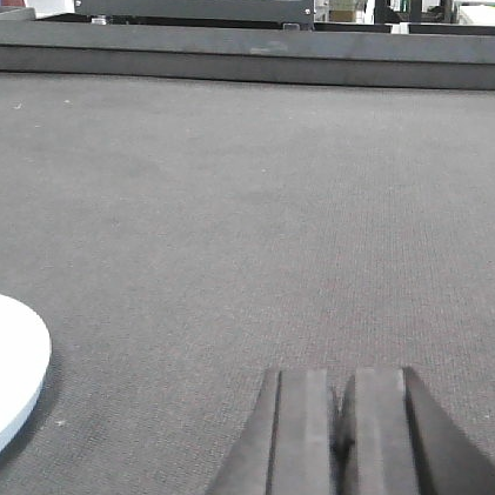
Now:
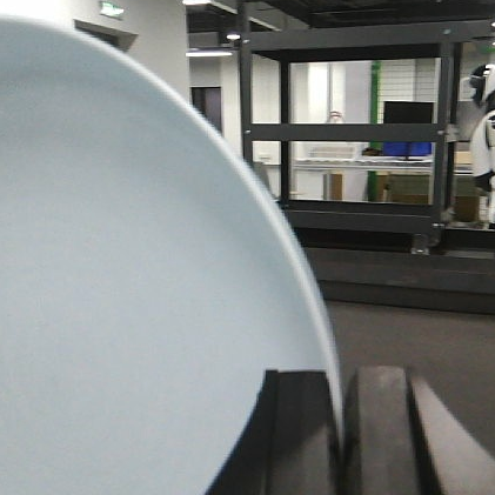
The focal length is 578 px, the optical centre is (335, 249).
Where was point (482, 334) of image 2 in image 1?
[364, 104]
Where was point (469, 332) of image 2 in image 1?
[349, 102]
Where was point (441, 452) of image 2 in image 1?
on the gripper
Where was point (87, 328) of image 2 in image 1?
out of view
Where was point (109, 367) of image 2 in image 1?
out of view
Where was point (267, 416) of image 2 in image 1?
on the gripper
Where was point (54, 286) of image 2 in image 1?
out of view
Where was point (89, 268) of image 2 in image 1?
out of view
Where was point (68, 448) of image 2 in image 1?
out of view
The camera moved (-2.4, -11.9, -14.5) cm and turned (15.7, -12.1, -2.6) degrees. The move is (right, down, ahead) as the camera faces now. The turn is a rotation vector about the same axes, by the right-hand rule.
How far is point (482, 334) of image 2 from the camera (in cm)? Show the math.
Same point in image 1: (364, 104)
Lens distortion: small
Corrected for the turn = (364, 104) rotated by (-15.7, 12.1, 2.6) degrees = (491, 268)
Disparity in y = 268 - 334 = -66 px
Pixels from centre = 268 - 249 = 19 px
Depth = (focal length * move down - pixels from centre * move ahead) / disparity = (578 * (-11.9) - 19 * (-14.5)) / (-66) = (-6878.2 - (-275.5)) / (-66) = -6602.7 / (-66) = 100.0 cm
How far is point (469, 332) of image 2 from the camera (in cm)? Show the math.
Same point in image 1: (349, 102)
Lens distortion: small
Corrected for the turn = (349, 102) rotated by (-15.7, 12.1, 2.6) degrees = (475, 266)
Disparity in y = 266 - 332 = -66 px
Pixels from centre = 266 - 249 = 17 px
Depth = (focal length * move down - pixels from centre * move ahead) / disparity = (578 * (-11.9) - 17 * (-14.5)) / (-66) = (-6878.2 - (-246.5)) / (-66) = -6631.7 / (-66) = 100.5 cm
